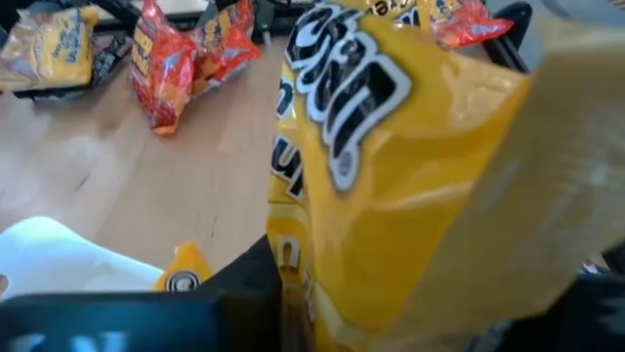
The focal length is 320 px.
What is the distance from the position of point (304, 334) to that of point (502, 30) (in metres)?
0.42

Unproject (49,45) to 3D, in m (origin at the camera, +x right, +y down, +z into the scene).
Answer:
(-0.344, -0.171, 0.412)

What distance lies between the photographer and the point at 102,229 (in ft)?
0.98

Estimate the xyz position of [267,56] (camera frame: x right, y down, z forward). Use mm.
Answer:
(-67, -179, 473)

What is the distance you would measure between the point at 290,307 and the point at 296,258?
0.48 inches

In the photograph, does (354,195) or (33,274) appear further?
(33,274)

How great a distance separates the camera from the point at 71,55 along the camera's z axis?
0.41m

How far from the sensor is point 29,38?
0.41m

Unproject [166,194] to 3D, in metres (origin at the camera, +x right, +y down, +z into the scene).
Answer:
(-0.147, 0.018, 0.321)

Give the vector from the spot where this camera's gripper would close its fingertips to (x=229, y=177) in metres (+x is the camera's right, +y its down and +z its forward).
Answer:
(-0.096, -0.018, 0.219)

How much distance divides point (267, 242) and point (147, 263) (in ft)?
0.78

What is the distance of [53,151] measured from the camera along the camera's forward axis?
37.9 centimetres

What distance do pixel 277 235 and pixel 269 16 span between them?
19.39 inches

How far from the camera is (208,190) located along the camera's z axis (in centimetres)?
31.9

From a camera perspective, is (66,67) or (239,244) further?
(66,67)

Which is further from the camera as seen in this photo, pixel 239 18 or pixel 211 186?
pixel 239 18

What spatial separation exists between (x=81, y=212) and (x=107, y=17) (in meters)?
0.38

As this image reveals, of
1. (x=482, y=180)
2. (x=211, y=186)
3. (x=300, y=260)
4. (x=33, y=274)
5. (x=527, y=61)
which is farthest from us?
(x=527, y=61)

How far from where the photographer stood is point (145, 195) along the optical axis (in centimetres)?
32.2

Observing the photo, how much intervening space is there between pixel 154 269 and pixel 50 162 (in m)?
0.22

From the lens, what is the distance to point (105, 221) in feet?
1.00

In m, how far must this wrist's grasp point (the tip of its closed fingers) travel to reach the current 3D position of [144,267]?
0.23

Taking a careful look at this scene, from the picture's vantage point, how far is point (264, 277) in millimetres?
64

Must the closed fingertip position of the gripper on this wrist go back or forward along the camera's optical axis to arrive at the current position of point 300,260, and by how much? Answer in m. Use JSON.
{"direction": "back", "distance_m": 0.034}

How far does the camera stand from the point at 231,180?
1.065 ft

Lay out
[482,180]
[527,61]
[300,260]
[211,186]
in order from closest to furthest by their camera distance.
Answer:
[482,180]
[300,260]
[211,186]
[527,61]

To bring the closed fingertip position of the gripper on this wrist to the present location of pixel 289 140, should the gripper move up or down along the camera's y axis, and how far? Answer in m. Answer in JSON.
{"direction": "up", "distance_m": 0.027}
